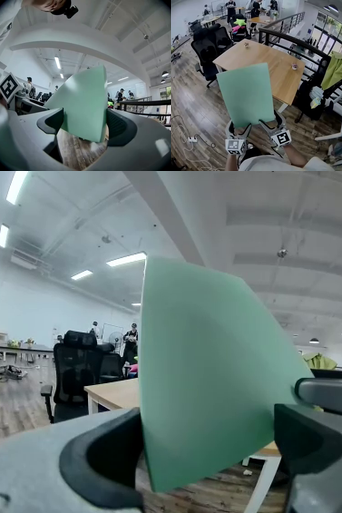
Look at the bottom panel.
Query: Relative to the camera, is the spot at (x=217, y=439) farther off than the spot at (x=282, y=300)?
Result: No
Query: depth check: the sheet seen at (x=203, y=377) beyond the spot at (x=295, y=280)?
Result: No
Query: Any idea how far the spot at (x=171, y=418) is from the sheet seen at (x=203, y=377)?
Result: 0.04 meters
